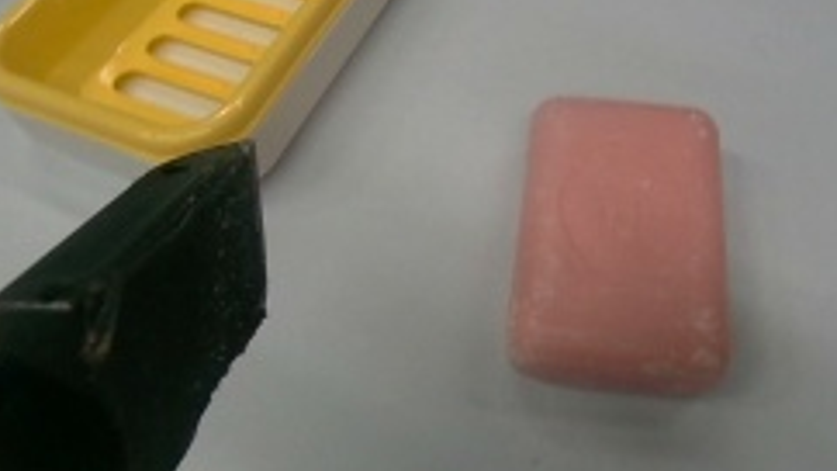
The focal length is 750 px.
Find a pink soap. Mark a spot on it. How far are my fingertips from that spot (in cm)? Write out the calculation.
Where the fingertips would meet: at (559, 192), depth ≈ 11.2 cm
Pink soap: at (624, 240), depth ≈ 18.5 cm
Ahead = object depth − fingertip depth = 18.5 − 11.2 = 7.3 cm
Right of the fingertips ≈ 2.2 cm
Down from the fingertips ≈ 1.6 cm
Total distance = √(ahead² + right² + down²) = √(7.3² + 2.2² + 1.6²) = 7.8 cm
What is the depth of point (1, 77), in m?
0.215
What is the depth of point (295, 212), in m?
0.228
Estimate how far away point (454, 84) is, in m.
0.255
